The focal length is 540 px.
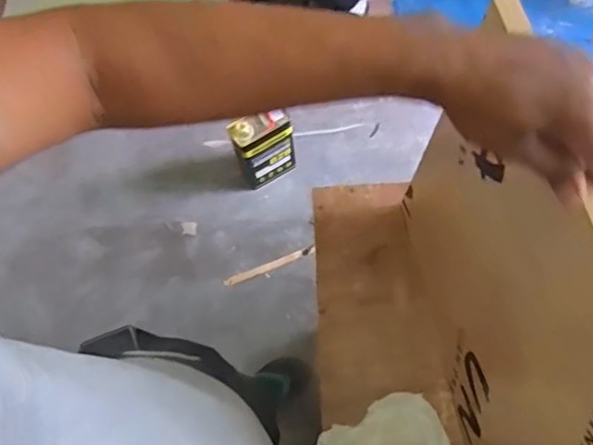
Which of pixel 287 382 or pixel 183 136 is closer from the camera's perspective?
pixel 287 382

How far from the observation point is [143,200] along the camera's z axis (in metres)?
1.744

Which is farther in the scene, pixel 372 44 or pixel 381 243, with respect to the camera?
pixel 381 243

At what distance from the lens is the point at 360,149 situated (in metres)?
1.759

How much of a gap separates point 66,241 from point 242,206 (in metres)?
0.543

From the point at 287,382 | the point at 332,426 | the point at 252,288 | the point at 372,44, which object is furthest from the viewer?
the point at 252,288

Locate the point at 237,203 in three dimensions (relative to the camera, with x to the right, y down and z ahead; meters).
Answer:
(-0.190, -0.060, 1.738)

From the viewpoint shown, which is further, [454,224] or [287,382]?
[287,382]

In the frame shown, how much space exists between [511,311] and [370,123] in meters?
1.150

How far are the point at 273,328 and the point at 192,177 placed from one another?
584mm

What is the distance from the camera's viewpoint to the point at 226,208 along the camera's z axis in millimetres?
1743

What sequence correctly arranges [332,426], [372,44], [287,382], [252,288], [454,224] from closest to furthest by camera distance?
[372,44] → [332,426] → [454,224] → [287,382] → [252,288]

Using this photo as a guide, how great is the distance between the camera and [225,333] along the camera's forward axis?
149.9cm

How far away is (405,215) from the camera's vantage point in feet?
2.436

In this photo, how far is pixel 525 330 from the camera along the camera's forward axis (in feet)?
2.278

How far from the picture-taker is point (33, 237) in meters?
1.664

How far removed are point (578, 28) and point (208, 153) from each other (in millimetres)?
1384

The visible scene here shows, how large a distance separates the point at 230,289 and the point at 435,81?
1.280 m

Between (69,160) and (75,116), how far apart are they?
61.89 inches

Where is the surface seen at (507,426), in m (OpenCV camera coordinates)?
(0.262, 0.252, 0.664)

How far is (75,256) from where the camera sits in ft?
5.282

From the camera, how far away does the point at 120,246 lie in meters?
1.609

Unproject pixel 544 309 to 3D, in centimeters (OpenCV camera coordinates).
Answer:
(31.9, 11.2, 68.8)
